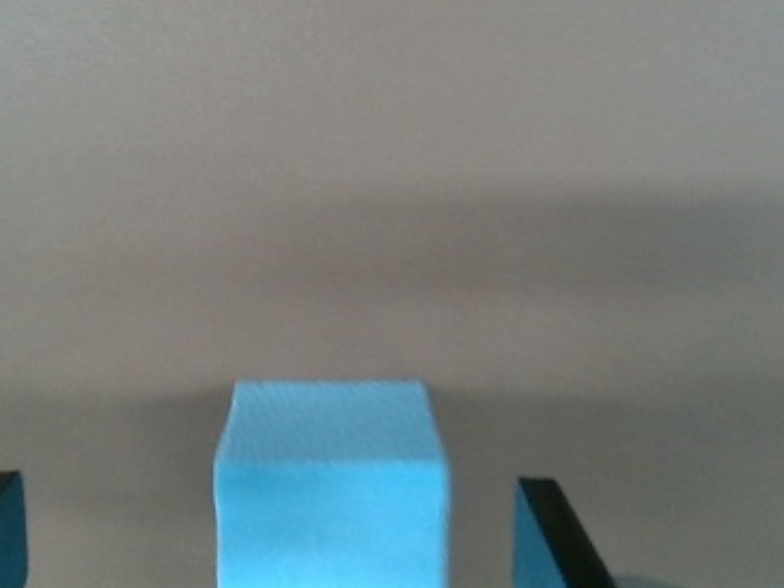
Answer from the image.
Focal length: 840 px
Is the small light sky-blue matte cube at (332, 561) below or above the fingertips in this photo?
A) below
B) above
A
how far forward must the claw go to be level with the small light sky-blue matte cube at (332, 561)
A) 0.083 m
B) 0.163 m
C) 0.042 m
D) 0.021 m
C
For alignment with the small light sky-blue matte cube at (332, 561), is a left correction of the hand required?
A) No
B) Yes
A
